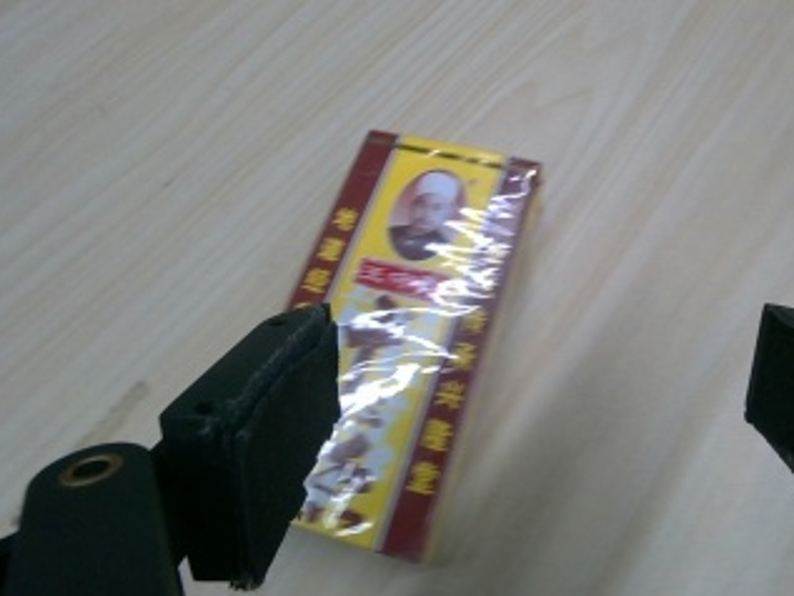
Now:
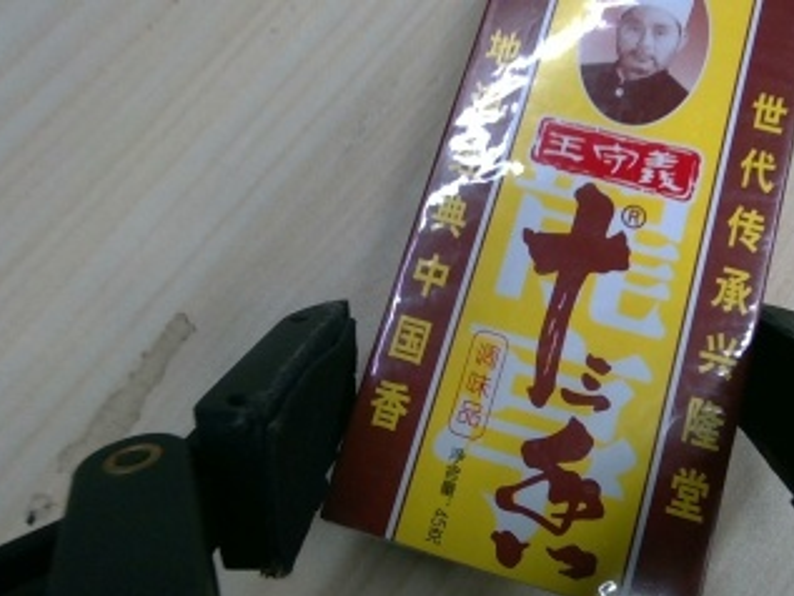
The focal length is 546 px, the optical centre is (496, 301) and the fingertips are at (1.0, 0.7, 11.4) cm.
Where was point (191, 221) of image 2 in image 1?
[156, 322]
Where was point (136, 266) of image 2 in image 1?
[115, 351]
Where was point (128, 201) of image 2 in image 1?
[117, 309]
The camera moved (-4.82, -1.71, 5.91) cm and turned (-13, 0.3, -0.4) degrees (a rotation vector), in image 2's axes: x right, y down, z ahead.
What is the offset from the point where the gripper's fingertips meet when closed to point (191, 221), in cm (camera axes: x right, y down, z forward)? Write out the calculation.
Same point in image 1: (156, 322)
Lens distortion: small
Without the rotation = (156, 322) rotated by (13, -0.3, 0.4) degrees = (146, 194)
Parallax in x = 146 − 191 = -45 px
Pixels from centre = 146 − 496 = -350 px
Depth = (focal length × move right − pixels from centre × move ahead) ÷ parallax = (546 × (-4.82) − (-350) × 5.91) ÷ (-45) = (-2631.72 − (-2068.5)) ÷ (-45) = -563.22 ÷ (-45) = 12.5 cm
Right of the camera = (x − centre x) × depth ÷ focal length = (191 − 496) × 12.5 ÷ 546 = -7.0 cm
Down from the camera = (y − centre y) × depth ÷ focal length = (221 − 301) × 12.5 ÷ 546 = -1.8 cm
From the fingertips = (right, down, depth) − fingertips = (-7.0, -1.8, 12.5) − (1.0, 0.7, 11.4) = (-8.0, -2.5, 1.1) cm
Between the fingers? no
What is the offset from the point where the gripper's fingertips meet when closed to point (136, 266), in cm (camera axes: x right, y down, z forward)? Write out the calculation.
Same point in image 1: (115, 351)
Lens distortion: small
Without the rotation = (115, 351) rotated by (13, -0.3, 0.4) degrees = (109, 224)
Parallax in y = 224 − 266 = -42 px
Pixels from centre = 224 − 301 = -77 px
Depth = (focal length × move down − pixels from centre × move ahead) ÷ parallax = (546 × (-1.71) − (-77) × 5.91) ÷ (-42) = (-933.66 − (-455.07)) ÷ (-42) = -478.59 ÷ (-42) = 11.4 cm
Right of the camera = (x − centre x) × depth ÷ focal length = (136 − 496) × 11.4 ÷ 546 = -7.5 cm
Down from the camera = (y − centre y) × depth ÷ focal length = (266 − 301) × 11.4 ÷ 546 = -0.7 cm
From the fingertips = (right, down, depth) − fingertips = (-7.5, -0.7, 11.4) − (1.0, 0.7, 11.4) = (-8.5, -1.4, 0.0) cm
Between the fingers? no
